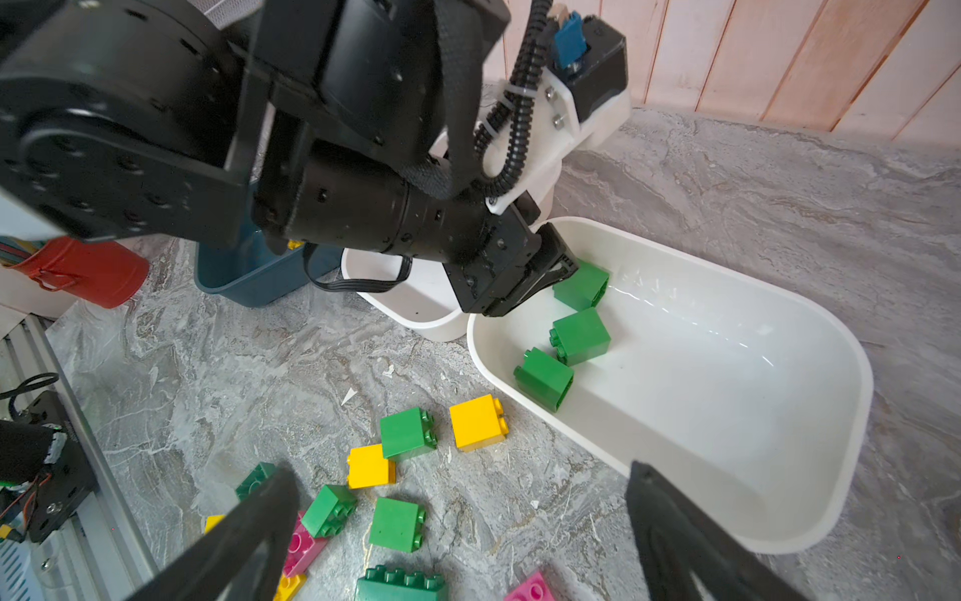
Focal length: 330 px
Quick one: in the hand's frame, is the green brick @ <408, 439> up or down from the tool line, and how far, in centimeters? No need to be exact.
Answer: down: 15 centimeters
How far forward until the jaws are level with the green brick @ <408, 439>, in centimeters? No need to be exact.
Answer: 14 centimeters
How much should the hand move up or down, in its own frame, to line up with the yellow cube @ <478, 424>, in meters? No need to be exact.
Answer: down: 0.13 meters
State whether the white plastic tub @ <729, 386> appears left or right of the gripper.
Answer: right
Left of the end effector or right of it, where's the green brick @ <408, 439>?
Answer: left
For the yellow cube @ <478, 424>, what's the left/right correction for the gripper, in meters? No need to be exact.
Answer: right: 0.02 meters
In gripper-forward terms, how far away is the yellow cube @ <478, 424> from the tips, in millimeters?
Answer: 142 millimeters
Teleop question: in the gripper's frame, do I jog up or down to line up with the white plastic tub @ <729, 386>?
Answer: down
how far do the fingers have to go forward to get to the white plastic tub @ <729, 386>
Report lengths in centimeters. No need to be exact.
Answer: 15 centimeters
